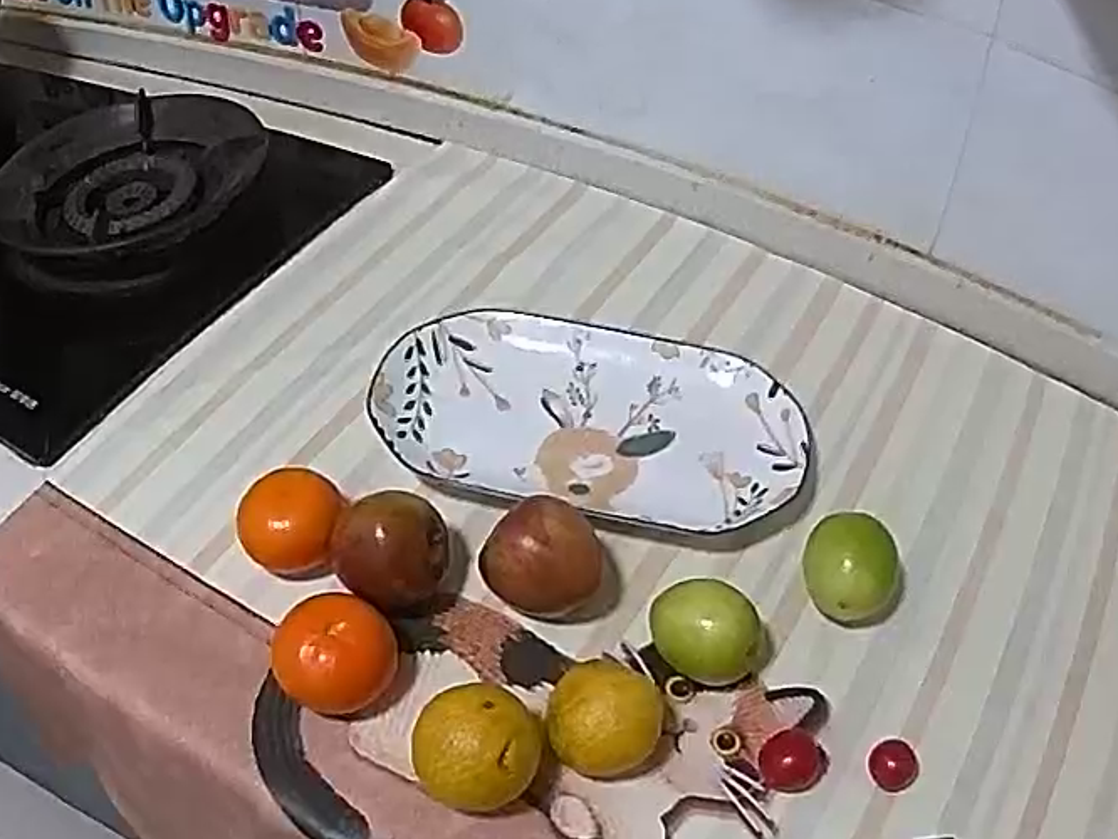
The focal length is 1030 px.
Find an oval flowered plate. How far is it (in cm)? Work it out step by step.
Position in the image: (591, 418)
Edges: (372, 378), (816, 470)
Span in pixels = sqrt((816 - 372)^2 + (470 - 378)^2) = 453 px
Actual span ≈ 28.9 cm
Depth = focal length * actual span / span in pixels = 1030 * 28.9 / 453 = 65.7 cm
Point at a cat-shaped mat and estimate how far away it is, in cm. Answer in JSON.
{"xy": [618, 823], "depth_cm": 50.5}
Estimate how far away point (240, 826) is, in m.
0.565
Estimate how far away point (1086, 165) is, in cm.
56.9
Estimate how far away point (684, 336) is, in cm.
71.9
